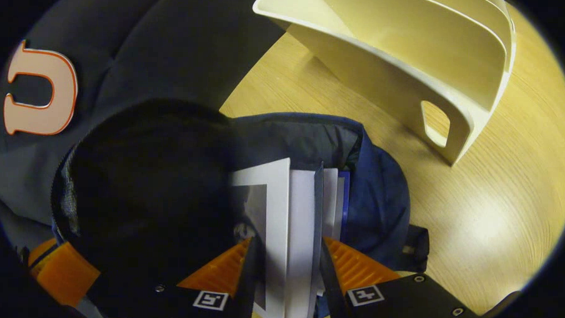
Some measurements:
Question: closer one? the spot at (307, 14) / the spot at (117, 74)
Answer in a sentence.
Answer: Depth-wise, of the spot at (307, 14) and the spot at (117, 74), the nearer is the spot at (307, 14).

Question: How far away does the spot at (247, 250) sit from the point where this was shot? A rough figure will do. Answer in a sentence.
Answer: The estimated depth of the spot at (247, 250) from the camera is 12 cm.

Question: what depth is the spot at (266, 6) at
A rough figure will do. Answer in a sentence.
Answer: The distance between the lens and the spot at (266, 6) is 16 cm.

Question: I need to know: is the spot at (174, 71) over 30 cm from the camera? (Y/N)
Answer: Y

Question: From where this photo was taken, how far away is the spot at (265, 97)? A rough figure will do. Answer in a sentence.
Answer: Seen from the camera, the spot at (265, 97) lies at a depth of 42 cm.

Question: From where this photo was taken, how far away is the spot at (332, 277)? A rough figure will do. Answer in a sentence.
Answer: From the viewpoint of this photo, the spot at (332, 277) is 9 cm away.

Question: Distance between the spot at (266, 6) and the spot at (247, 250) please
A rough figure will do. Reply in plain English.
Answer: Straight-line distance, the spot at (266, 6) to the spot at (247, 250): 26 cm.

